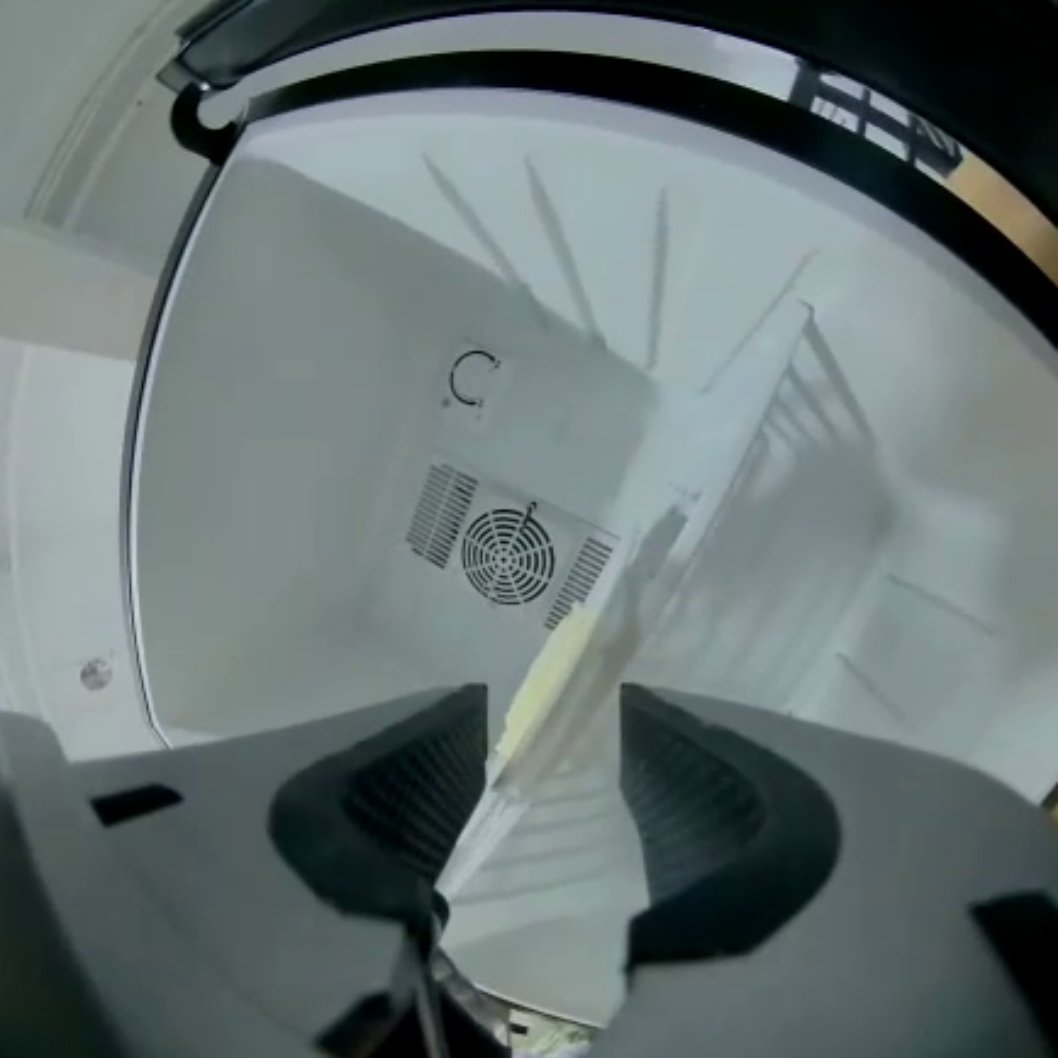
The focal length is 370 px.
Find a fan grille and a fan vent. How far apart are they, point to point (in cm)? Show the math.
Fan grille: at (508, 554), depth ≈ 29.7 cm
Fan vent: at (447, 488), depth ≈ 30.7 cm
Offset in the image plane ≈ 7.6 cm
Depth offset = 30.7 - 29.7 = 1.0 cm
Straight-line distance = √(offset in the image plane² + depth offset²) = √(7.6² + 1.0²) = 7.7 cm
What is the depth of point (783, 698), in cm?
25.3
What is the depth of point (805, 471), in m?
0.23
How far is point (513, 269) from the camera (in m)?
0.16
